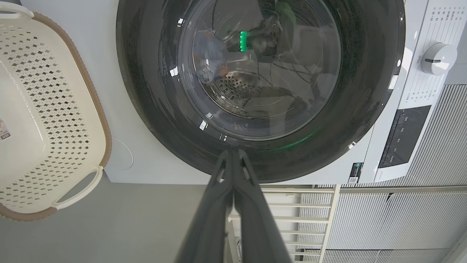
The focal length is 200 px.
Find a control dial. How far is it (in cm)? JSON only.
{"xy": [439, 57], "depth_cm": 30.8}
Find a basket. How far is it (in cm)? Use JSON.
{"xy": [45, 140], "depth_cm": 39.9}
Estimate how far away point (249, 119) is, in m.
0.425
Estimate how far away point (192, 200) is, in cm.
115.3
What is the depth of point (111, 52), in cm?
36.7
